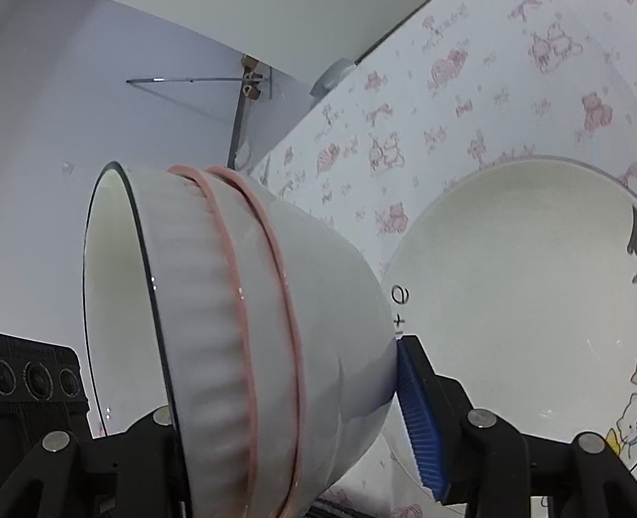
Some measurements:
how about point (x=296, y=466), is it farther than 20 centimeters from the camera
no

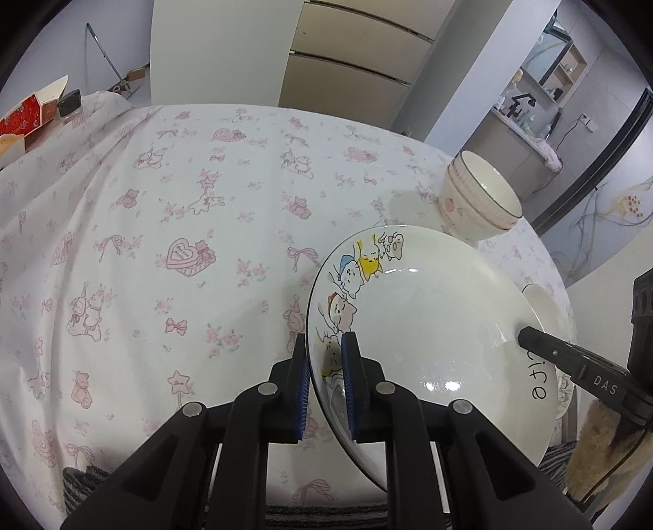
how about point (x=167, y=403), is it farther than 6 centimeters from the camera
yes

